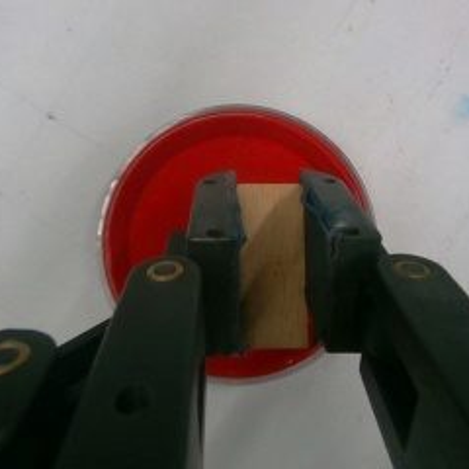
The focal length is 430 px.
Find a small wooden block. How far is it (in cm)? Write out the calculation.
Pixel: (274, 268)
Edges: (269, 185), (277, 349)
Span in pixels = √((277 − 269)² + (349 − 185)²) = 164 px
Actual span ≈ 3.6 cm
Depth = focal length × actual span / span in pixels = 430 × 3.6 / 164 = 9.4 cm
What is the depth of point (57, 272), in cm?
13.5
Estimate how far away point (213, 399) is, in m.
0.132
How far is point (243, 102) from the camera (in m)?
0.137
